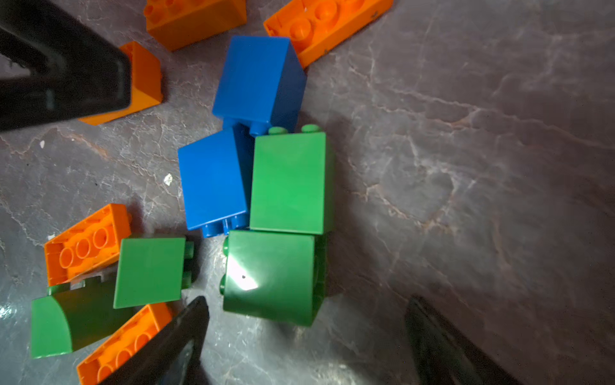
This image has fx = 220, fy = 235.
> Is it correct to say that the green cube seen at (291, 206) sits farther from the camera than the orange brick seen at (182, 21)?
no
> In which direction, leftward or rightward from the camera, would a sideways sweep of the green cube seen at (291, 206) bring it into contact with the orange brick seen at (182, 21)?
leftward
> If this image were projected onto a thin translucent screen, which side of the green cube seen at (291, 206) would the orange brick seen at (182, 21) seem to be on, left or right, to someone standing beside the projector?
left
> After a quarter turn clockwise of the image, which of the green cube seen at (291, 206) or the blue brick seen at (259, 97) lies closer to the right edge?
the blue brick
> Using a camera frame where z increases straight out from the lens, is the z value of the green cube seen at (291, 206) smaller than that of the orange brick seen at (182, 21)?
yes
